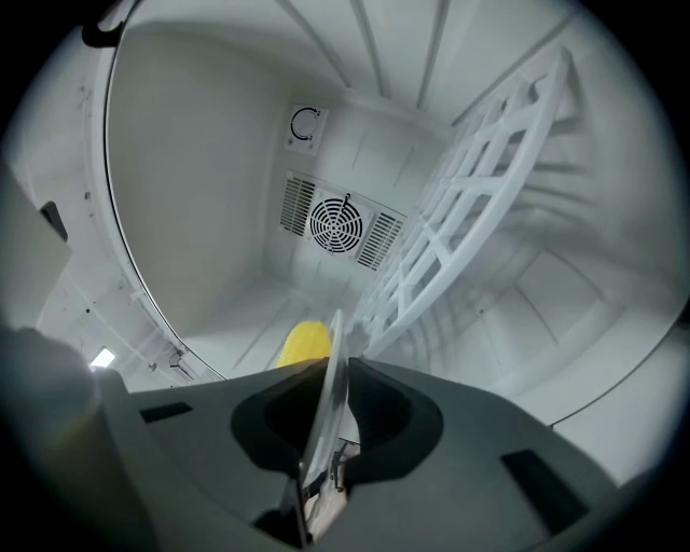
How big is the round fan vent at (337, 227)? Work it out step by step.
Real span ~ 8.3 cm
Endpoints: (324, 201), (349, 250)
Span in the image = sqrt((349 - 324)**2 + (250 - 201)**2) = 55 px
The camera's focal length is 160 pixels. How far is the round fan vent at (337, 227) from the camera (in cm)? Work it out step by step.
Depth = focal length * real span / span in the image = 160 * 8.3 / 55 = 24.1 cm
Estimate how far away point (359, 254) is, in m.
0.256
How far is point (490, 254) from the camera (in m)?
0.184
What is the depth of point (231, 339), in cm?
22.7
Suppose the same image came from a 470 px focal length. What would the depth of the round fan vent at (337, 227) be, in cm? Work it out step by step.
Depth = focal length * real span / span in the image = 470 * 8.3 / 55 = 70.9 cm
